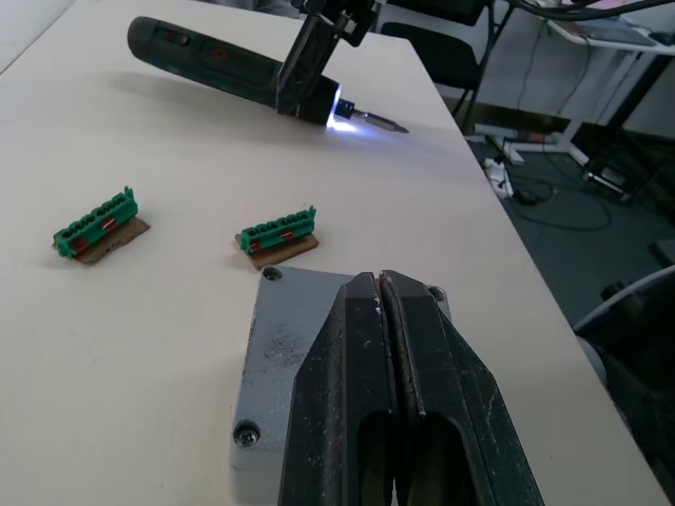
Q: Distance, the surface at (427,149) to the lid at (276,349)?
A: As the crow flies, the surface at (427,149) to the lid at (276,349) is 0.258 metres.
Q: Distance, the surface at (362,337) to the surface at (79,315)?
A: As the crow flies, the surface at (362,337) to the surface at (79,315) is 0.170 metres.
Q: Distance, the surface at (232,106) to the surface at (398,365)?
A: As the crow flies, the surface at (232,106) to the surface at (398,365) is 0.311 metres.
